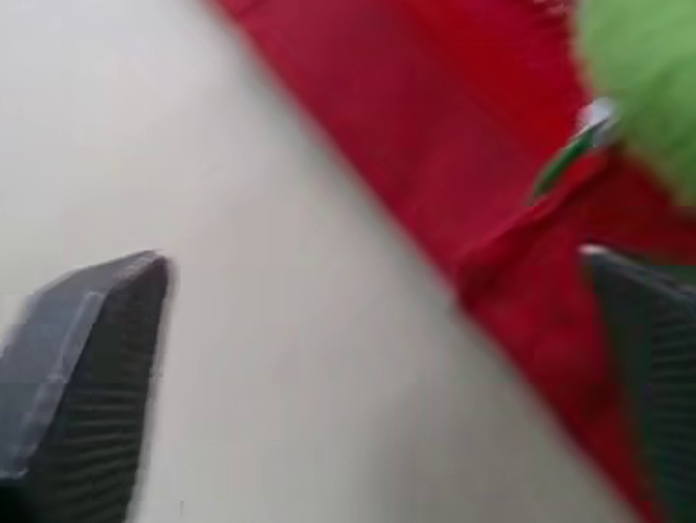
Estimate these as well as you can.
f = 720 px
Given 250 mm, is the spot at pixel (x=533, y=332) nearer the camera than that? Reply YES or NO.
YES
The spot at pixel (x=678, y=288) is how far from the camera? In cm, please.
8.0
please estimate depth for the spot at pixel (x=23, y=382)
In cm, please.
6.3
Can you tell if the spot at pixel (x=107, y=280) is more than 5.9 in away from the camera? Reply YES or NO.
NO
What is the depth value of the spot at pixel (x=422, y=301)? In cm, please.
15.1
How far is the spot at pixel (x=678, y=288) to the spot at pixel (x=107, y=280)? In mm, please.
63
